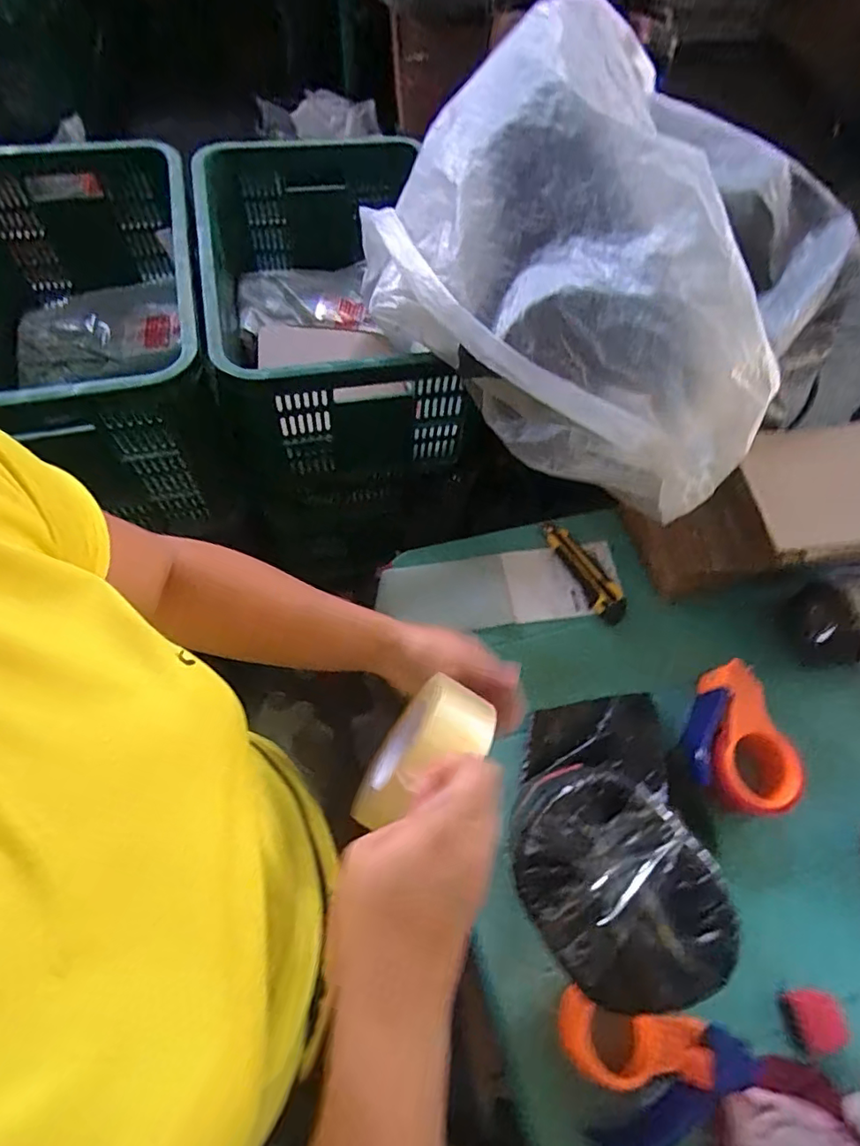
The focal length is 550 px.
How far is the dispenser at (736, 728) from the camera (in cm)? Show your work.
Edges: (704, 673), (780, 814)
Real span ≈ 18.2 cm
Span in the image = √((780 - 704)² + (814 - 673)²) = 160 px
Distance = focal length · real span / span in the image = 550 · 18.2 / 160 = 62.6 cm
